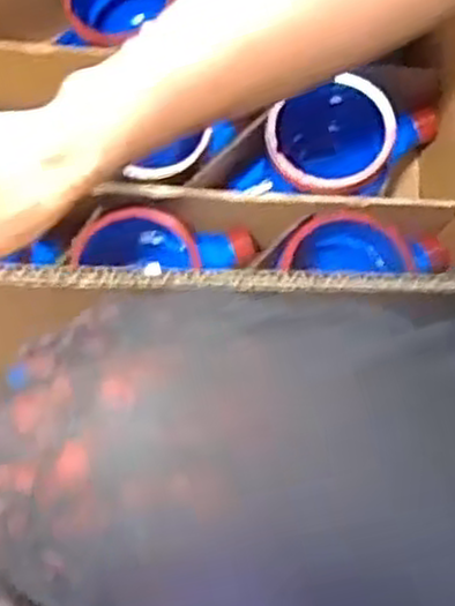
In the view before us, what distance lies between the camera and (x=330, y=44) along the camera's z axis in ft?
1.277

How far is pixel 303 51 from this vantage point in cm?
38.9

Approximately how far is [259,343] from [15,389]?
0.270 ft

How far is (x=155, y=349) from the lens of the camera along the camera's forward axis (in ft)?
0.924

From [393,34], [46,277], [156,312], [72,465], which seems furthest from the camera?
[393,34]

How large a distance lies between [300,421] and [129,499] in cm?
5.7

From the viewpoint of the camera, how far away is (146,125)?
1.292 feet

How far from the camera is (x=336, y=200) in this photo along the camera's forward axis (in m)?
0.532

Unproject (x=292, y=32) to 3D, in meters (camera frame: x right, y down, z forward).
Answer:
(0.028, -0.118, 0.379)

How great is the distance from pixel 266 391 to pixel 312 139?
0.356 meters

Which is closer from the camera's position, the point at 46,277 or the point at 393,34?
the point at 46,277

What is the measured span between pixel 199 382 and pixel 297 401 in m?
0.031

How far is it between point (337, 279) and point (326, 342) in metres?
0.069

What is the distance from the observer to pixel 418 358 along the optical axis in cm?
32.9

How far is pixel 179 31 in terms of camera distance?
0.416 metres

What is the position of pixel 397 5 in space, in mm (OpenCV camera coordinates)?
(73, -129, 379)

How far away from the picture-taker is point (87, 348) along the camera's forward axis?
28.3 cm

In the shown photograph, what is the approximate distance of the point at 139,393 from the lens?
26.9 cm

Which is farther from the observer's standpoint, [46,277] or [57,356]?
[46,277]

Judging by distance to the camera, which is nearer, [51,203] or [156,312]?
[156,312]

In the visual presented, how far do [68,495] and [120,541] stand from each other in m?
0.021

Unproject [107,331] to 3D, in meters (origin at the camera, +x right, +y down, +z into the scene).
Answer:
(-0.040, 0.009, 0.290)

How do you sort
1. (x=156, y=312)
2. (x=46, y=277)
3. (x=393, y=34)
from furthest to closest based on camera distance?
1. (x=393, y=34)
2. (x=46, y=277)
3. (x=156, y=312)
